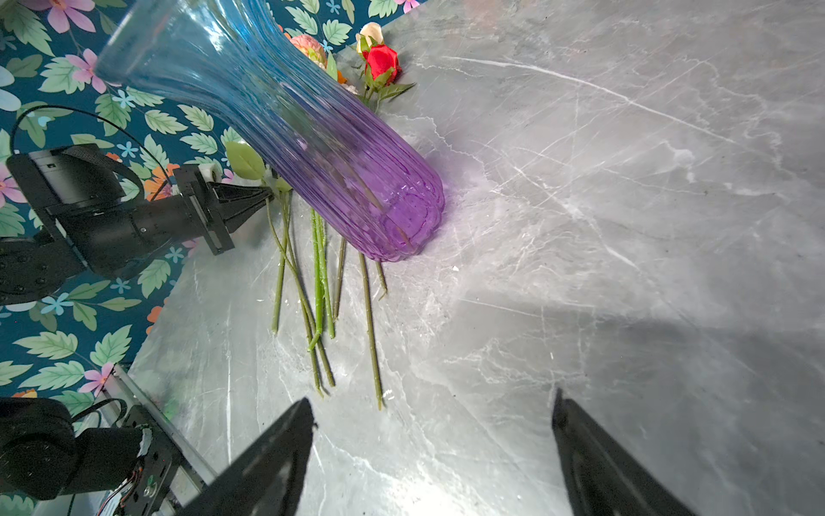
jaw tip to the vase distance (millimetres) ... 193
